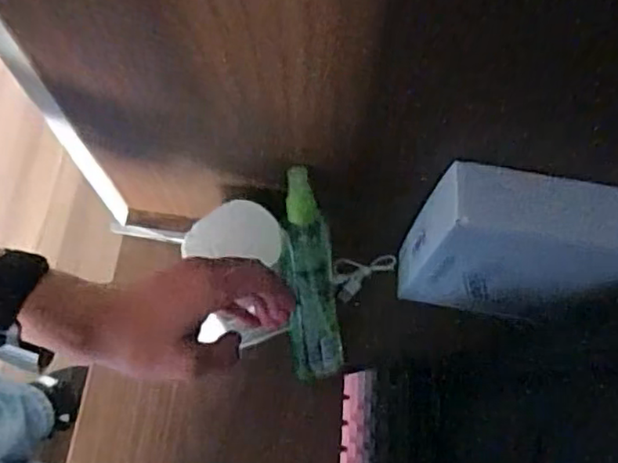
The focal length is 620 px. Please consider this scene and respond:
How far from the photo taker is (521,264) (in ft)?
1.597

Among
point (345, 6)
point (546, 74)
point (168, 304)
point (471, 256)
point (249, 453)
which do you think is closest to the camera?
point (345, 6)

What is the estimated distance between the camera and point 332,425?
0.583m

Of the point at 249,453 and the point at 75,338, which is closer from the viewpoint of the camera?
the point at 75,338

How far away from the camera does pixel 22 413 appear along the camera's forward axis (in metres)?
1.102

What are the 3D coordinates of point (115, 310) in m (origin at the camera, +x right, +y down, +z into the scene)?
(-0.120, 0.050, 0.401)

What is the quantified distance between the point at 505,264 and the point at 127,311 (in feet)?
0.952

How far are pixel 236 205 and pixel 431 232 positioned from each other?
0.540 feet

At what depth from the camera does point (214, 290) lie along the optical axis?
422 mm

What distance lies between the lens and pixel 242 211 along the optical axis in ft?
1.738

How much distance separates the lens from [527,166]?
43.8 centimetres

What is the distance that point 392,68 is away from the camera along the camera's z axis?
37.1cm

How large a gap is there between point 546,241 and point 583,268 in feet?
0.154

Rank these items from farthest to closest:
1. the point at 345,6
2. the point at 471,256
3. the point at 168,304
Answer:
the point at 471,256
the point at 168,304
the point at 345,6

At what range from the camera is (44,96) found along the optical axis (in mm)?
449

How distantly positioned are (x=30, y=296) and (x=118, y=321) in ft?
0.169

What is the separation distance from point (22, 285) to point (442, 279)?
0.340 metres

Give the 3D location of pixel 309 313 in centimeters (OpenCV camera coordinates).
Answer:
(0.1, 7.2, 54.1)

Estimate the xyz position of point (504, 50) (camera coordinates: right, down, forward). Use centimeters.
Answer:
(11.0, -10.1, 34.9)

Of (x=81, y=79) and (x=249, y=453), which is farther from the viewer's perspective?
(x=249, y=453)

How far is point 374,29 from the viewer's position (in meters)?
0.342

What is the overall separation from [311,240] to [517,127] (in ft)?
0.617

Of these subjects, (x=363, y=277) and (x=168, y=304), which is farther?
(x=363, y=277)
